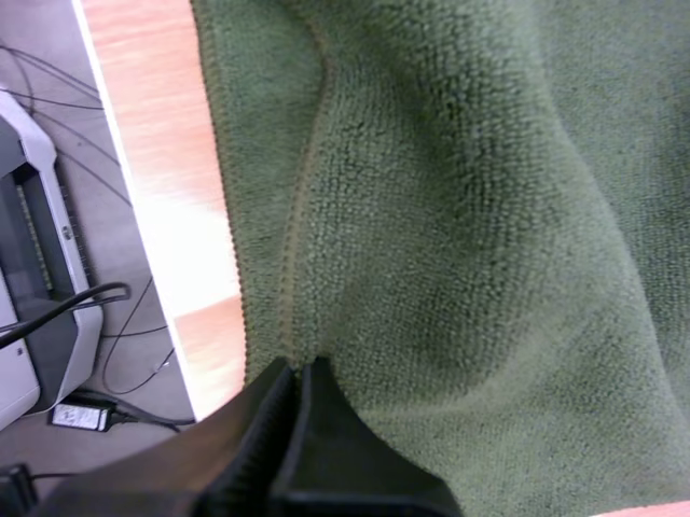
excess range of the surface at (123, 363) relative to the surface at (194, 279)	88.1 cm
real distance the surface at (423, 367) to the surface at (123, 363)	109.9 cm
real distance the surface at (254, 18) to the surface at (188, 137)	4.6 cm
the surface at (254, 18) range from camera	11.6 cm
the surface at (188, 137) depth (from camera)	14.1 cm
